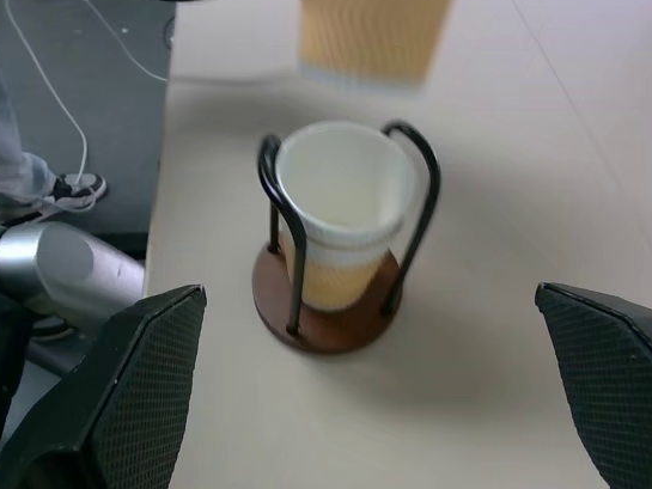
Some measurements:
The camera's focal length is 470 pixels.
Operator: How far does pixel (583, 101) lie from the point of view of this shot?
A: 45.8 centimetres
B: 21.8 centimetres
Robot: A
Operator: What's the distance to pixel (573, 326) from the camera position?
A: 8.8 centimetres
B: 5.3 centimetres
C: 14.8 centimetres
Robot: A
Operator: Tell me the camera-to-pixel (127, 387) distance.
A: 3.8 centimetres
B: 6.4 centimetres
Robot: B
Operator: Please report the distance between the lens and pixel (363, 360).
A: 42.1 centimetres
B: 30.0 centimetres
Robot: B
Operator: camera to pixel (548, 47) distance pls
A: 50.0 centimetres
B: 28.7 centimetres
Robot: A
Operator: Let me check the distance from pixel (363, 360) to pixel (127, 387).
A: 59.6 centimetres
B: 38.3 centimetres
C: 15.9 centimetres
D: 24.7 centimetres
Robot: D
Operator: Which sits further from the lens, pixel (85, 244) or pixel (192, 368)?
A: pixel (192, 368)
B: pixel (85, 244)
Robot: B
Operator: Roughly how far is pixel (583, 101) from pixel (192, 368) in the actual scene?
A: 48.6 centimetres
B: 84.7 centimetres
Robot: A
